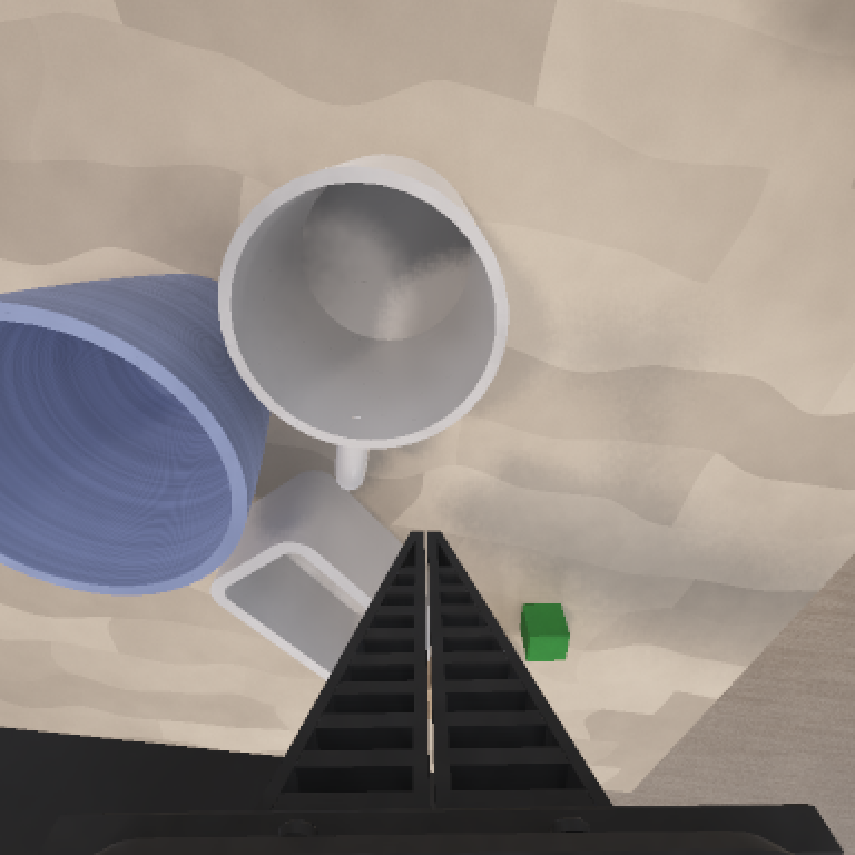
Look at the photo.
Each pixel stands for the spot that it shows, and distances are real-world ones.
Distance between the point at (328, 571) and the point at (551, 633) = 0.14 metres
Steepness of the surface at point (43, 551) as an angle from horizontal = 84 deg
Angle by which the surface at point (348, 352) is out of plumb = 0 deg
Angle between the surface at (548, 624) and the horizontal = 89 deg
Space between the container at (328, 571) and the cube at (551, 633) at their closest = 0.06 metres
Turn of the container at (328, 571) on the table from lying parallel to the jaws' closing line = 55 deg
